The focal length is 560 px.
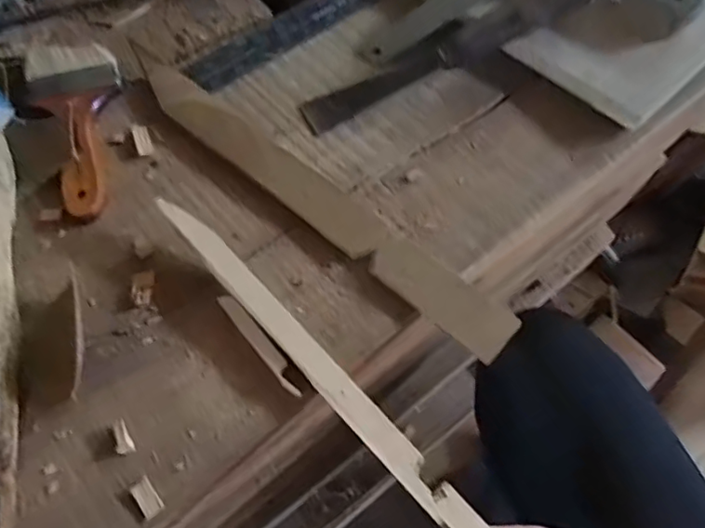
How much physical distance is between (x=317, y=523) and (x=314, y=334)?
1.268 feet

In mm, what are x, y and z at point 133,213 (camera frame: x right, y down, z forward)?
(-158, -37, 404)

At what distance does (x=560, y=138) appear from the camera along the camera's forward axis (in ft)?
1.447

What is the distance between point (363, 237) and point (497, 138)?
0.141m

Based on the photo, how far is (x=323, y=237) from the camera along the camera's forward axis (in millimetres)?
393

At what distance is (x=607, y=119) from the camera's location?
0.445 m

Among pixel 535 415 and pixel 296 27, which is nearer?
pixel 535 415

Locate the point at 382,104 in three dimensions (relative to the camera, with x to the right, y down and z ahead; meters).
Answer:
(0.025, -0.130, 0.458)

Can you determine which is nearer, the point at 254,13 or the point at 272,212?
the point at 272,212

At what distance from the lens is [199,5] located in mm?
535

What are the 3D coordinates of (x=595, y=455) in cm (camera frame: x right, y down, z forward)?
(17.5, 13.8, 40.4)

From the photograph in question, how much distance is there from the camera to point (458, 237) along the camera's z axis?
40.0 centimetres

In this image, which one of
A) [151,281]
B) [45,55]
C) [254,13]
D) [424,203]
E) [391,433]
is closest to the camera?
[391,433]

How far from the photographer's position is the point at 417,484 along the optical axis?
319mm

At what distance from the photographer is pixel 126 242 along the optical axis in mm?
392

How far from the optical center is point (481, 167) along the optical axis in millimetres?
430

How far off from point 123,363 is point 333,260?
150 millimetres

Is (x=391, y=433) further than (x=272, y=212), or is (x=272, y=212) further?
(x=272, y=212)

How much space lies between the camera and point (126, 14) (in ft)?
1.698

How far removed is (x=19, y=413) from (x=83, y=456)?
44 mm

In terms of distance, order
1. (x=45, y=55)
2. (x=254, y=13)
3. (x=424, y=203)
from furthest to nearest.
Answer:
(x=254, y=13) → (x=45, y=55) → (x=424, y=203)

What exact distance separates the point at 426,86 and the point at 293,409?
0.284m

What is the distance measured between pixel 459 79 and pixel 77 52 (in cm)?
32.1
